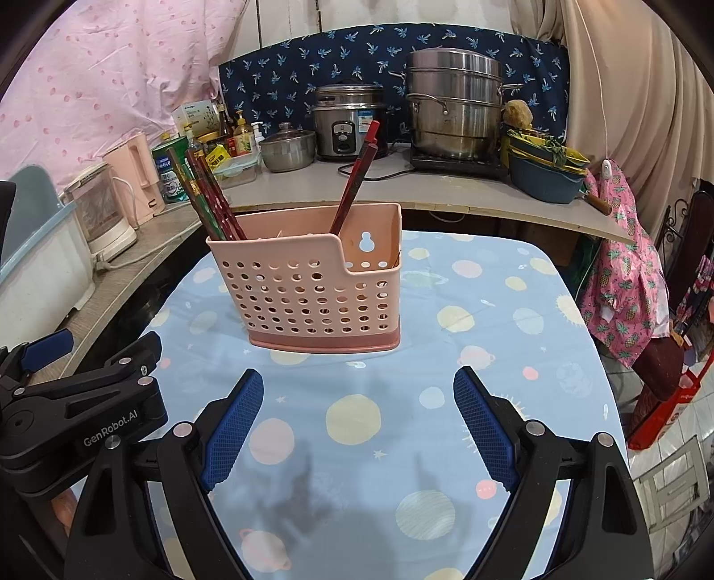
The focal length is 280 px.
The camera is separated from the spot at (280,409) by 10.2 in.
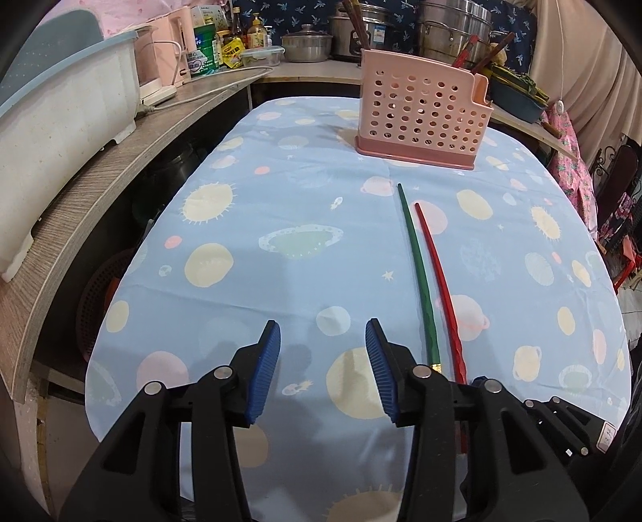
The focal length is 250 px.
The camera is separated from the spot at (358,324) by 7.0 in.
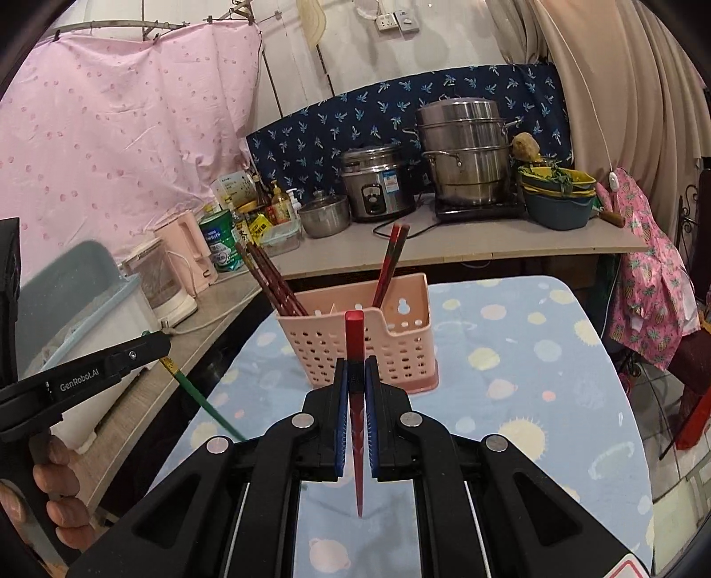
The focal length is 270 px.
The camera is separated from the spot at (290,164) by 46.9 in.
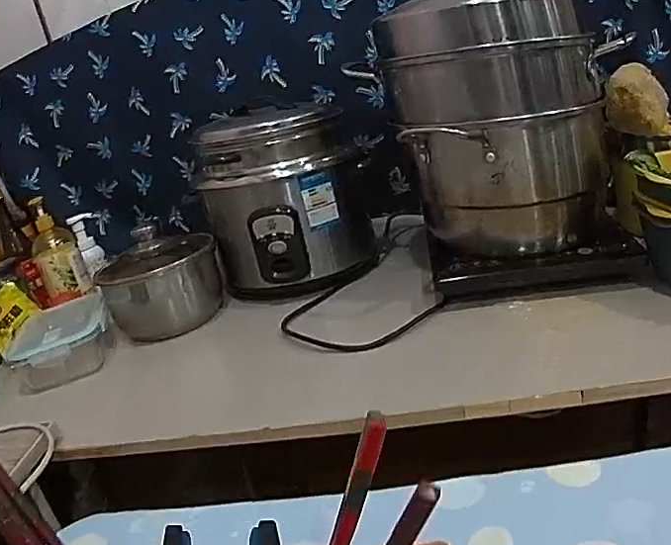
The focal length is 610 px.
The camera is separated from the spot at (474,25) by 25.4 in.
